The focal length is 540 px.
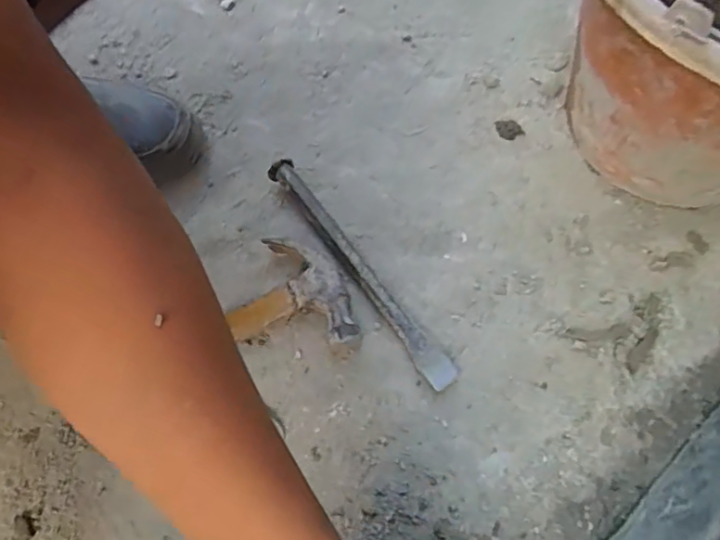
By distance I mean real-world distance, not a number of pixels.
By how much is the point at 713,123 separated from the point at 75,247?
1.234ft

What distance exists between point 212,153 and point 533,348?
0.353 meters

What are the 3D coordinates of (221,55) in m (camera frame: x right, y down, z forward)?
(-0.146, -0.226, 0.569)

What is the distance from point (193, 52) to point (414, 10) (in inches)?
9.47

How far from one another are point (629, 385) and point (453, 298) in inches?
5.89

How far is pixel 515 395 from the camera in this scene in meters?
0.408

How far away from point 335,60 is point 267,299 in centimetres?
26.7

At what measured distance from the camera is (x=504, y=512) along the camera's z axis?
377 millimetres

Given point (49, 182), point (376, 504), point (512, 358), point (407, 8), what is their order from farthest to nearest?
point (407, 8) > point (512, 358) > point (376, 504) > point (49, 182)

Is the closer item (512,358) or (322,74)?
(512,358)

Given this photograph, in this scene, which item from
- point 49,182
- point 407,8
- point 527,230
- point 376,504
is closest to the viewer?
point 49,182

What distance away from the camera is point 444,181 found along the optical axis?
0.477 metres

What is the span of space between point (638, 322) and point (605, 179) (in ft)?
0.437

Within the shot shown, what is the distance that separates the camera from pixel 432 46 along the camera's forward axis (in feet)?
1.830

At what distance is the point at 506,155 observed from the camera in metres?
0.498

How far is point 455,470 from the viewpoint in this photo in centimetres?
38.5

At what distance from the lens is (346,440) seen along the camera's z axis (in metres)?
0.391

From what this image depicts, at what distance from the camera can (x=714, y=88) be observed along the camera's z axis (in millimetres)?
324

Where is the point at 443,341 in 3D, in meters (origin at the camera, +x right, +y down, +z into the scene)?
(0.065, 0.056, 0.419)

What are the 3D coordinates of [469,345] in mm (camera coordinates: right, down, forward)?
(84, 59, 419)

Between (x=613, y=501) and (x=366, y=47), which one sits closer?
(x=613, y=501)

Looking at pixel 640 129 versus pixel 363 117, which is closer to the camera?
pixel 640 129

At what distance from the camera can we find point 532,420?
1.318ft
